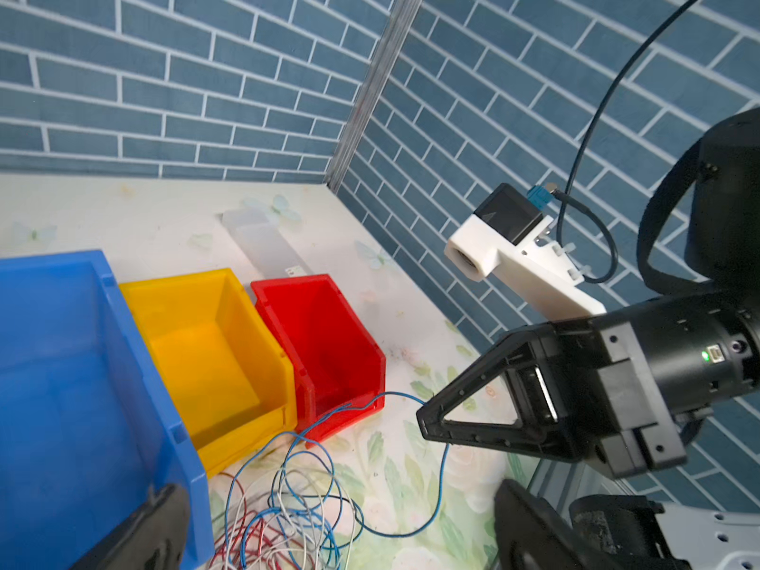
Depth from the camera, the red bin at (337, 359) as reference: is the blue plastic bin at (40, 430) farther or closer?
closer
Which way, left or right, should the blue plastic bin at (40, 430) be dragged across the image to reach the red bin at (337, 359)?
right
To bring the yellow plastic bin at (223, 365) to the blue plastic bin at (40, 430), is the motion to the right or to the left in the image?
left
